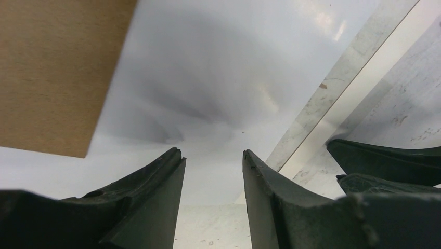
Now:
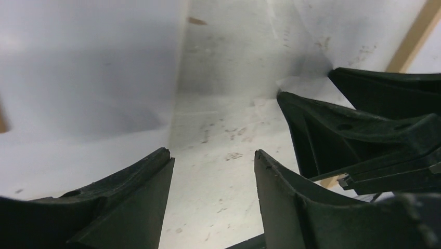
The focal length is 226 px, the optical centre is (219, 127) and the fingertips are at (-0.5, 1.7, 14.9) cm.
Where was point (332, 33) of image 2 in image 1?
[410, 113]
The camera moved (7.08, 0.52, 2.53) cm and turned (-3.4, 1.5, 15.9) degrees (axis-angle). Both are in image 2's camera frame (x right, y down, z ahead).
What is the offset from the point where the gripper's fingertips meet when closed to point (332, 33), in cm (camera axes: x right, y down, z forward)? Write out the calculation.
In image 1: (410, 113)
Lens distortion: small
Without the rotation = (410, 113) rotated by (3.4, -1.5, -15.9) degrees = (390, 49)
Parallax in x = 390 - 332 = 58 px
Pixels from centre = 390 - 219 = 171 px
Depth = (focal length * move right - pixels from centre * move ahead) / parallax = (226 * 7.08 - 171 * 2.53) / 58 = (1600.08 - 432.63) / 58 = 1167.45 / 58 = 20.1 cm
Right of the camera = (x - centre x) * depth / focal length = (332 - 219) * 20.1 / 226 = 10.1 cm
Down from the camera = (y - centre y) * depth / focal length = (33 - 127) * 20.1 / 226 = -8.4 cm
Offset = (right, down, depth) - fingertips = (10.1, -8.4, 20.1) - (-0.5, 1.7, 14.9) = (10.6, -10.1, 5.2) cm
Between the fingers? no
